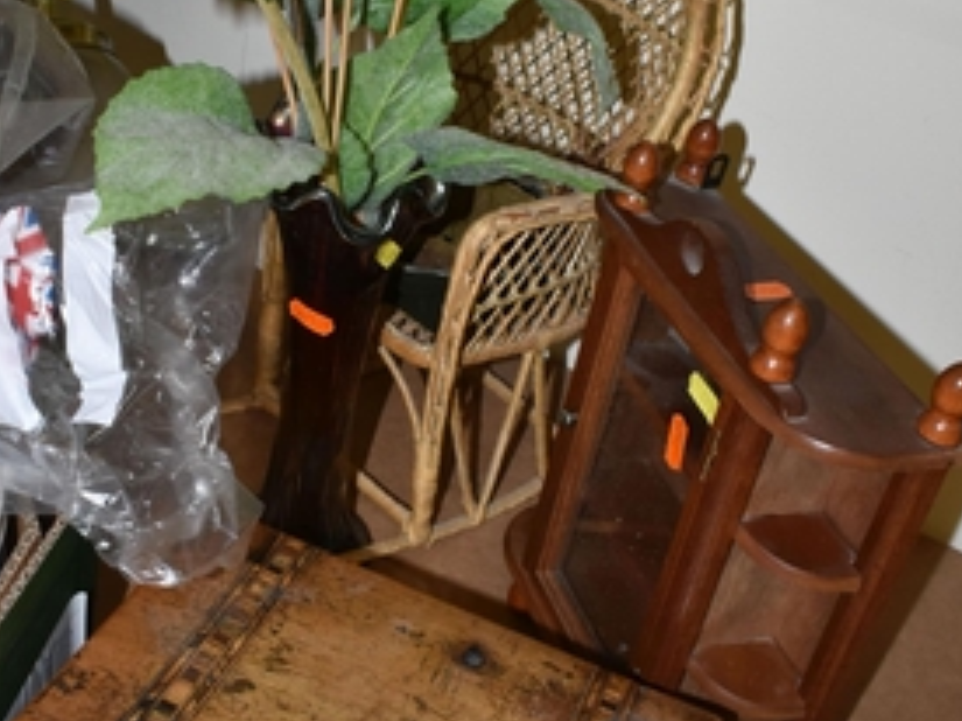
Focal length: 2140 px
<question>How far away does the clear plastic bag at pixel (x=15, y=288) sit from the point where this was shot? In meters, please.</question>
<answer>Depth: 0.907m.</answer>
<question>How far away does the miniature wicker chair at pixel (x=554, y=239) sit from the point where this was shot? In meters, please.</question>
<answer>Depth: 1.119m.</answer>
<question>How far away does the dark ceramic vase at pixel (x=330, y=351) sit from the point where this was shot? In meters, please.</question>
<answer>Depth: 0.988m.</answer>
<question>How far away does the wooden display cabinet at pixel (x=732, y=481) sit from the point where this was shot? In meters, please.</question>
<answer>Depth: 0.961m.</answer>
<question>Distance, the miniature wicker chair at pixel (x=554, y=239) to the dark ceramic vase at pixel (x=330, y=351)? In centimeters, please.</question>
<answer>17.9cm or so.</answer>
